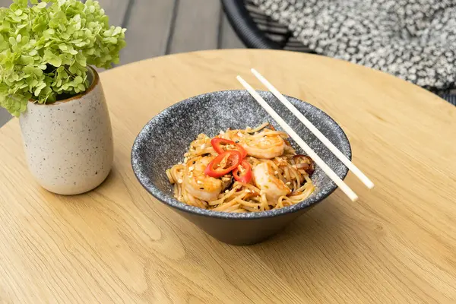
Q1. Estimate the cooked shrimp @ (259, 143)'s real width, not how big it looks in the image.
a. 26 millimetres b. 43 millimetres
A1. a. 26 millimetres

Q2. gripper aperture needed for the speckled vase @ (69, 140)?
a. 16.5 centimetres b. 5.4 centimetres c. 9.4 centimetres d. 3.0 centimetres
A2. c. 9.4 centimetres

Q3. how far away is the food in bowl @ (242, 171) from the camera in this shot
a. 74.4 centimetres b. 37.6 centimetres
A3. a. 74.4 centimetres

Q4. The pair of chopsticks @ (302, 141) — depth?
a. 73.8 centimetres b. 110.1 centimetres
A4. a. 73.8 centimetres

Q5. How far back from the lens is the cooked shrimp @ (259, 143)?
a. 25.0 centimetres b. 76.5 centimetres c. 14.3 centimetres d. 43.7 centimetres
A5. b. 76.5 centimetres

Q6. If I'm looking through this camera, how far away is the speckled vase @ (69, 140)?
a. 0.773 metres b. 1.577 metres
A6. a. 0.773 metres

